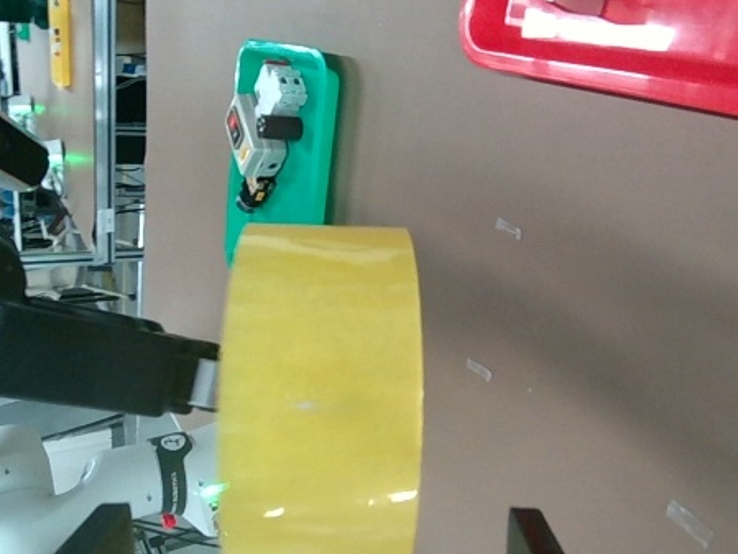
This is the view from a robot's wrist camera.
Input: Identify the one closer to the camera: the spot at (327,186) or the spot at (183,48).
Output: spot at (327,186)
Input: Camera distance of the spot at (472,342)? Give it in cm. Leave out the unit.
Output: 56.2
Input: distance camera the spot at (283,60)
Give it in cm. Leave out the unit.
Output: 79.5
Input: Give me the depth of the spot at (664,165). Give it in cm. Leave out the unit.
Output: 39.7
Input: Can you tell if the spot at (602,365) is closer to the camera than the spot at (219,2)?
Output: yes
Input: How much distance lies between the spot at (327,186) and the spot at (183,48), point to point? Give it in cm. Leave out the unit.
Output: 60.7
